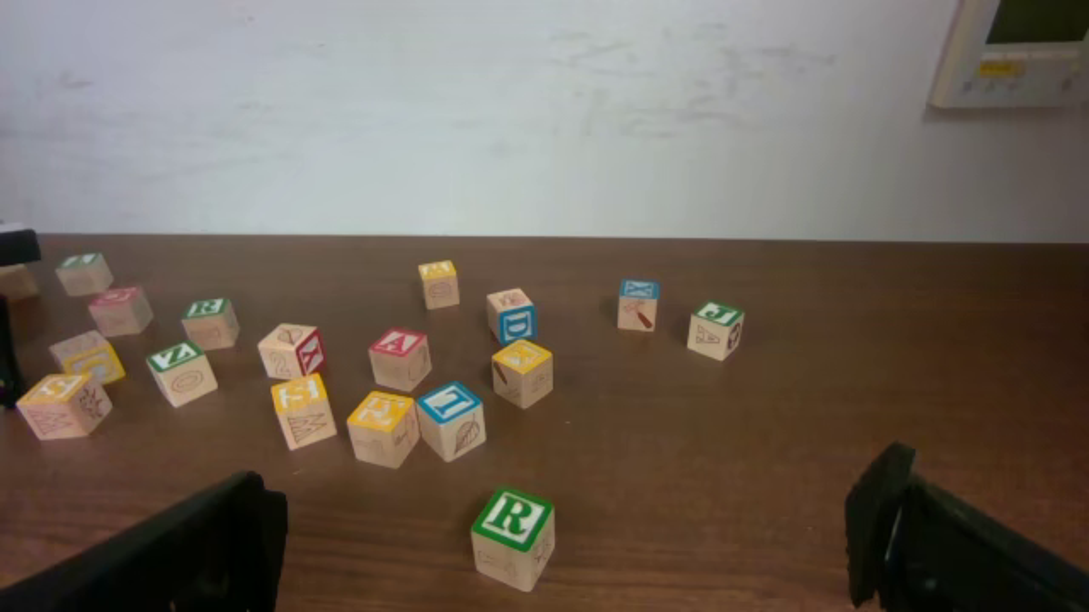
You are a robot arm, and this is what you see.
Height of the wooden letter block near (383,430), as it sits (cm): 3
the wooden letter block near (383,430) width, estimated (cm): 4
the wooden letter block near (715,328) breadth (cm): 4
